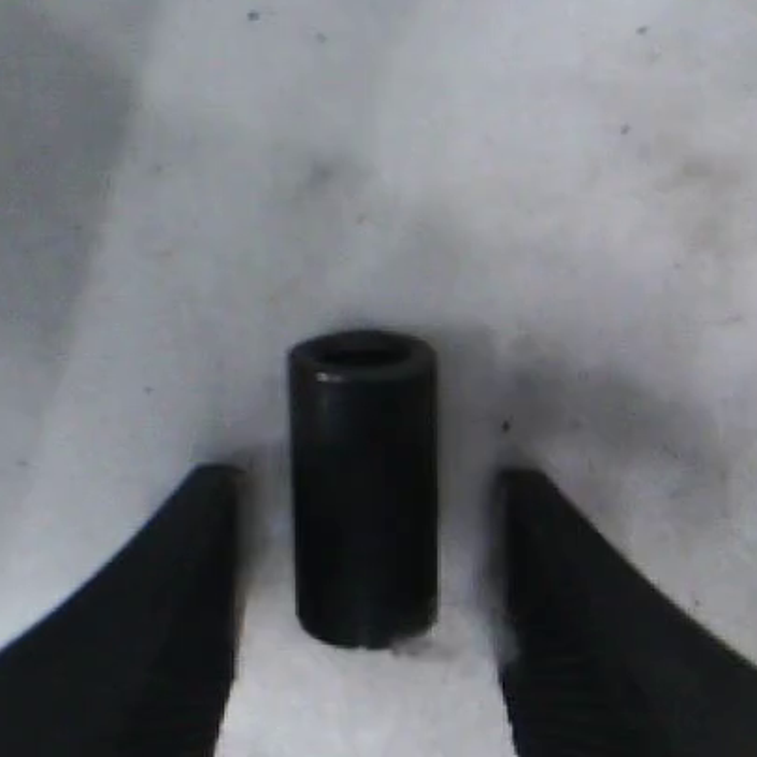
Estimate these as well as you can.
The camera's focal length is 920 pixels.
[request] For a two-finger grasp, how wide is the sleeve? Report lengths in centimeters.
[reply] 1.8 cm.
[request] How long is the sleeve please? Report lengths in centimeters.
[reply] 3.8 cm.
